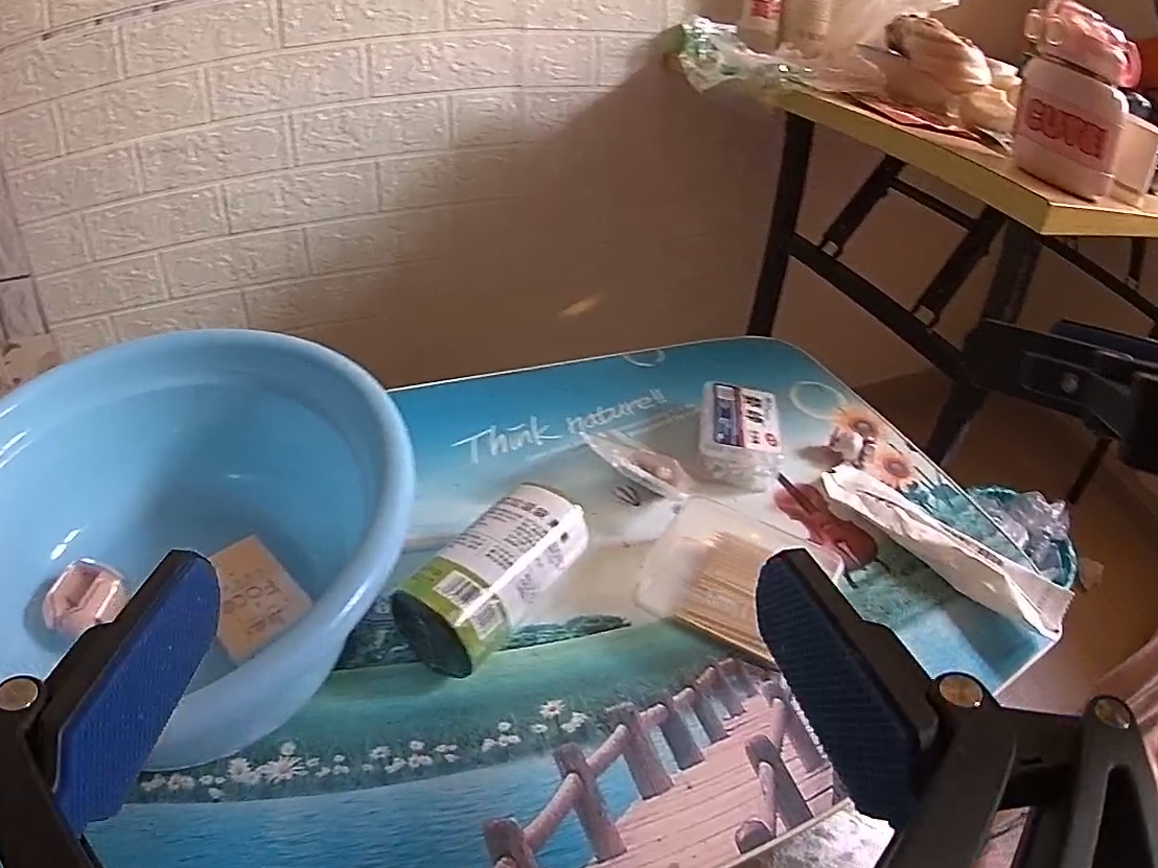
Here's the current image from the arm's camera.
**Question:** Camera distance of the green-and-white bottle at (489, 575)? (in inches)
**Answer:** 10 in

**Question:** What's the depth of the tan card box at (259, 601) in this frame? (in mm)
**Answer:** 265 mm

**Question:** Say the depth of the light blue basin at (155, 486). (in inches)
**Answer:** 13 in

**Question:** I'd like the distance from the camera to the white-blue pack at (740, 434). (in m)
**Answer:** 0.36 m

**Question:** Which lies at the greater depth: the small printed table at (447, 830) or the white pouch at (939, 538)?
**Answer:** the white pouch

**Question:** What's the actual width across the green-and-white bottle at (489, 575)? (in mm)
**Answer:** 43 mm

